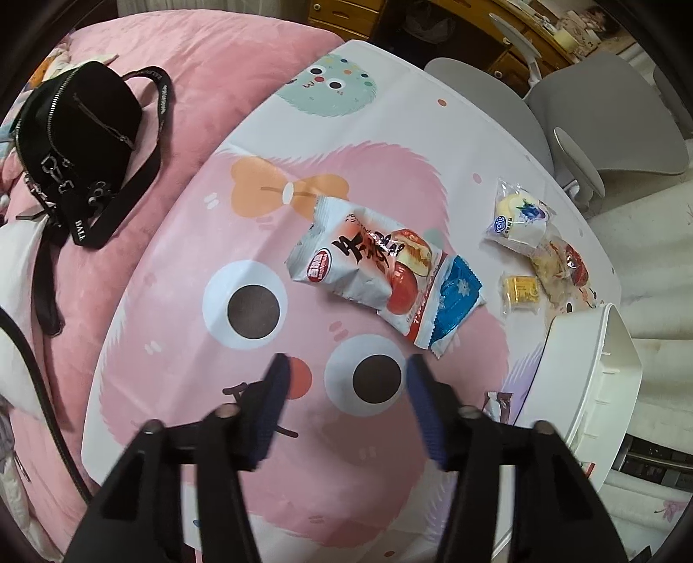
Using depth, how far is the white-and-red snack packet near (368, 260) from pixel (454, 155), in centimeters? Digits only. 19
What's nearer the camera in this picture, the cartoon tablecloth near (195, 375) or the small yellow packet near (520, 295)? cartoon tablecloth
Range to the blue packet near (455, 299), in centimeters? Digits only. 21
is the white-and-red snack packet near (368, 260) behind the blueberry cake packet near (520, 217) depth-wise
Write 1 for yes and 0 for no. 0
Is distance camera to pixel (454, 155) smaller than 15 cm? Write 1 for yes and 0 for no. 0
